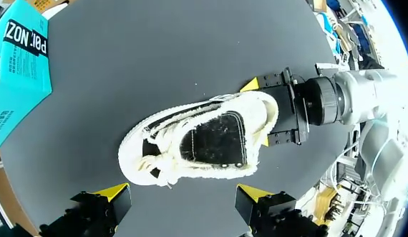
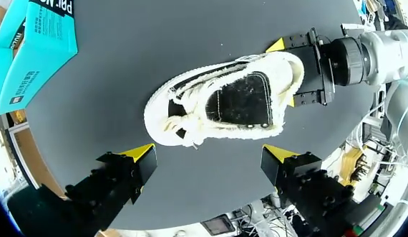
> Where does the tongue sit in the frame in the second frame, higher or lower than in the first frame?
Higher.
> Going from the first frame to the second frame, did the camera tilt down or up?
Down.
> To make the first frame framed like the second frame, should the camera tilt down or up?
Down.
